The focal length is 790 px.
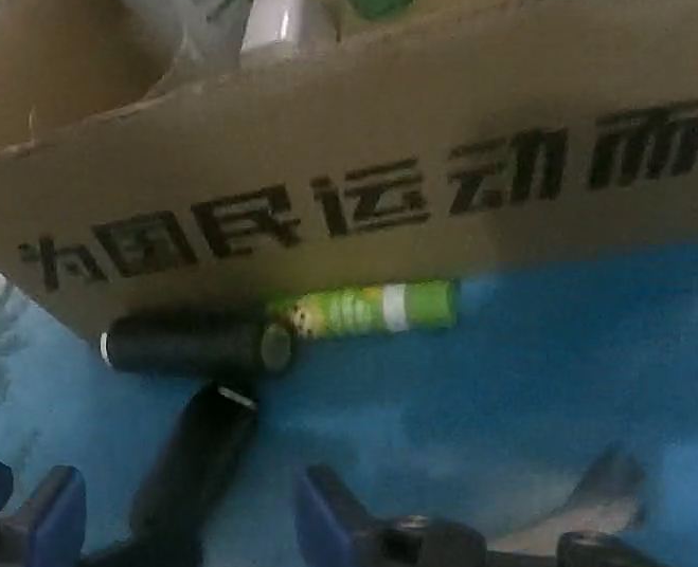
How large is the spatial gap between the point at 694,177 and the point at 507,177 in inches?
2.22

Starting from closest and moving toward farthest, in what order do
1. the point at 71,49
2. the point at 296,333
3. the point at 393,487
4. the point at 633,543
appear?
the point at 633,543 → the point at 393,487 → the point at 296,333 → the point at 71,49

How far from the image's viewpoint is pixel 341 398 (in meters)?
0.268

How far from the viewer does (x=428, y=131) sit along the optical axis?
0.207 m

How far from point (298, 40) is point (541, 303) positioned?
162 millimetres

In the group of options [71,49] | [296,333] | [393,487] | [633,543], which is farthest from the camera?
[71,49]

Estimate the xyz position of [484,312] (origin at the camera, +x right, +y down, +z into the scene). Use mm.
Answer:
(46, 9, 265)

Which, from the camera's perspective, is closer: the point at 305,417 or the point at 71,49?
the point at 305,417

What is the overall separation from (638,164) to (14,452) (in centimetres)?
26.9

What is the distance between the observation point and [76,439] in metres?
0.306

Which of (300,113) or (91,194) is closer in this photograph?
(300,113)

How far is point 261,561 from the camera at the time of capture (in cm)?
24.2

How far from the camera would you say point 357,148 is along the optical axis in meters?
0.214

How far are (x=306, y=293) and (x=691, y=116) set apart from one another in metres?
0.147

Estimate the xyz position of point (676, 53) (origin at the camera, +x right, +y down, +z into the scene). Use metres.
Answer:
(0.080, -0.054, 0.174)

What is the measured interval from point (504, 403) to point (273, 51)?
18.6 cm

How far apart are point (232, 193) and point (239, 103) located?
1.56 inches

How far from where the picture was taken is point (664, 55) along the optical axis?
0.176m

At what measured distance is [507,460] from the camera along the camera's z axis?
23.2 centimetres

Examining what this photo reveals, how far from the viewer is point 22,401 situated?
13.07 inches

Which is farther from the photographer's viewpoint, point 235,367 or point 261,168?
point 235,367

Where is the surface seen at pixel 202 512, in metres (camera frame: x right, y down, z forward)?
(-0.047, 0.077, 0.255)

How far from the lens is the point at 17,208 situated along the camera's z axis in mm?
252
